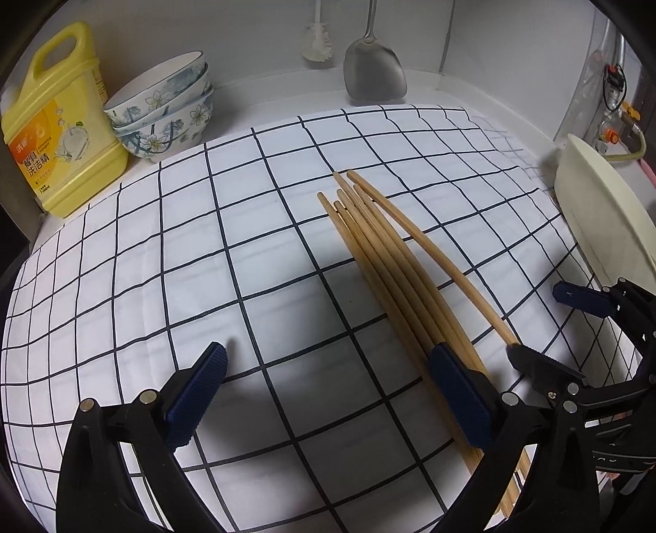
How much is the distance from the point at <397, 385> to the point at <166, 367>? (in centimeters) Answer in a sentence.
Taking depth into account, the point at <397, 385> and the point at <166, 367> are 12.0 centimeters apart.

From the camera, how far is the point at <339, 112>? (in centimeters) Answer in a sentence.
In camera coordinates, the point at <339, 112> has a depth of 21.7 centimeters.

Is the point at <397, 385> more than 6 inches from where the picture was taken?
Nope.

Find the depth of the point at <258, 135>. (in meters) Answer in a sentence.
The distance from the camera to the point at <258, 135> is 0.196 meters.

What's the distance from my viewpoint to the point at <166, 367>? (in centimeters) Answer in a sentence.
Along the camera's viewing axis, the point at <166, 367> is 10.8 centimeters out.

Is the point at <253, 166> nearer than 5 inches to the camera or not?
Nope.

